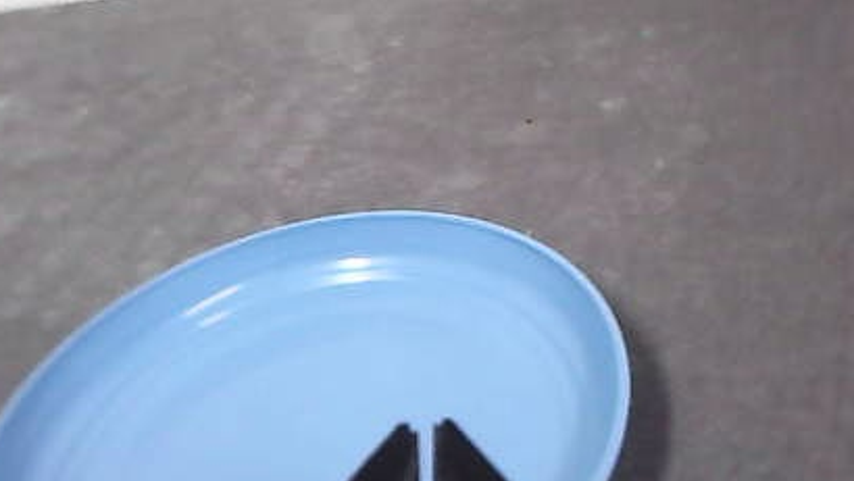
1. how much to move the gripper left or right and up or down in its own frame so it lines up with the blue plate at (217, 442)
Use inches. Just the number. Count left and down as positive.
(2.6, 4.1)
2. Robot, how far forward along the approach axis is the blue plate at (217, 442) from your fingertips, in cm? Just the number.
15.6
